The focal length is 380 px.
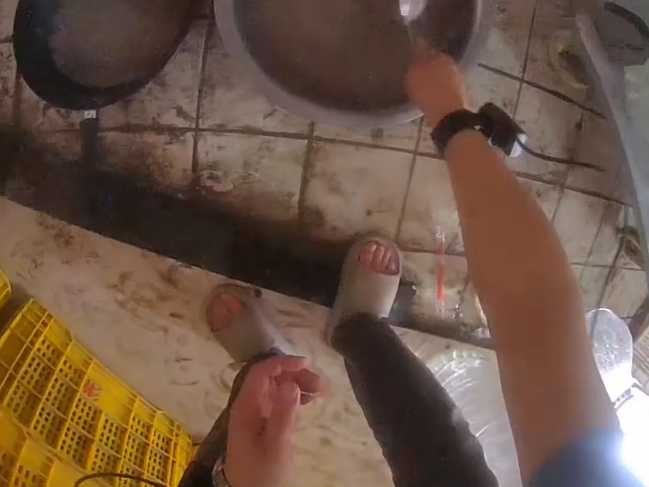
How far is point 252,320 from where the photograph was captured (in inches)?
28.32

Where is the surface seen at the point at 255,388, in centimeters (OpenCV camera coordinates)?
(-6.2, 12.6, 30.8)

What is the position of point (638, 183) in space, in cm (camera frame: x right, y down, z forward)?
(63.5, -13.7, 56.2)

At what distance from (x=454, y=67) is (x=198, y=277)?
57.7cm

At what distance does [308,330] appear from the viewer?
0.796 metres

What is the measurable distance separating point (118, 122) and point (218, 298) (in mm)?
387

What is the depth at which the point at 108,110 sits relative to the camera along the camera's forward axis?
0.560 metres

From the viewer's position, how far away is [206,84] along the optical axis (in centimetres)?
58.7

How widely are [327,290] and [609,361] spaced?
56.8 cm

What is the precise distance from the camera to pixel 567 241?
833 millimetres

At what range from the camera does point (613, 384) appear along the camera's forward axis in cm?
48.1

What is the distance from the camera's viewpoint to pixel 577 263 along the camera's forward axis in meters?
0.881

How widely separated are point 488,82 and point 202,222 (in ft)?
2.059

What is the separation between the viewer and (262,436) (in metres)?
0.276

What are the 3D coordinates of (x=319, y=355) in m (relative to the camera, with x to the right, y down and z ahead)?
(-0.015, 0.256, 0.838)

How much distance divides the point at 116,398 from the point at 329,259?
589 mm

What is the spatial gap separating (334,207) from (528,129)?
458mm

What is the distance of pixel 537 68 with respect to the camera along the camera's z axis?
64.6 cm
